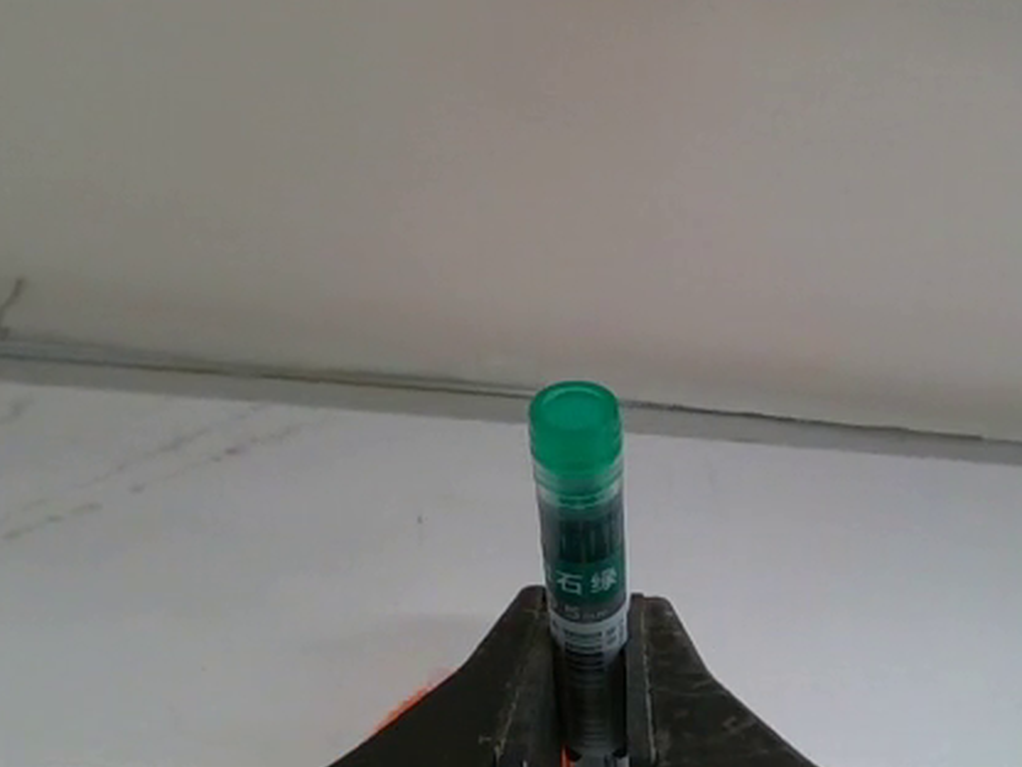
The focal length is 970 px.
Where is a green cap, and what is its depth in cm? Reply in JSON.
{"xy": [576, 426], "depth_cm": 9.4}
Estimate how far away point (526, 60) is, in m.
0.361
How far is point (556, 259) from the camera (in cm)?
44.7
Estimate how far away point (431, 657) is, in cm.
41.8
